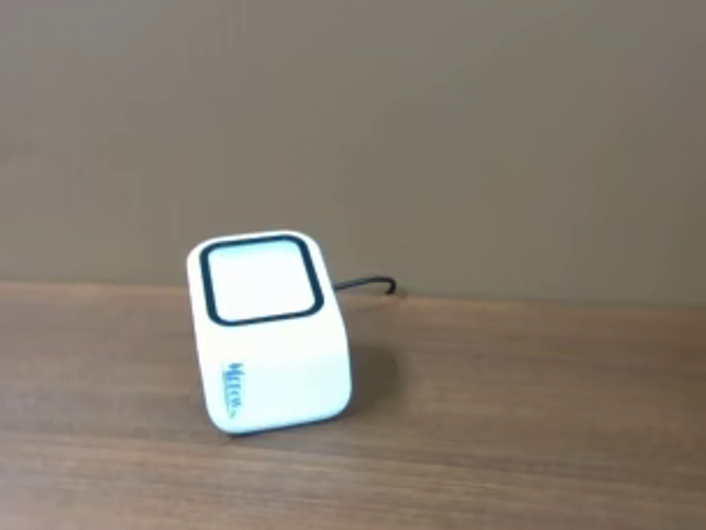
Let me know how far beyond the spot at (538,33) the spot at (105,274) sits along the viewing direction. (in m) Just the number.
0.16
